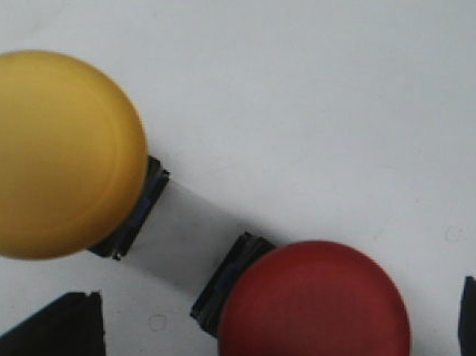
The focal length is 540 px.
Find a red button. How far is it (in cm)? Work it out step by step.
Position in the image: (314, 329)
Endpoints: (219, 341), (409, 341)
Size in pixels = 409 - 219 = 190 px
True size: about 3.8 cm
Distance = focal length * true size / size in pixels = 540 * 3.8 / 190 = 10.8 cm
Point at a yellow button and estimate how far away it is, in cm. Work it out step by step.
Position in the image: (38, 152)
Endpoints: (36, 51), (36, 257)
Size in pixels = 257 - 51 = 206 px
True size: about 3.8 cm
Distance = focal length * true size / size in pixels = 540 * 3.8 / 206 = 10.0 cm
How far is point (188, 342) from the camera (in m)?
0.174
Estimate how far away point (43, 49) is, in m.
0.173
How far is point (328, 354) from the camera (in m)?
0.105
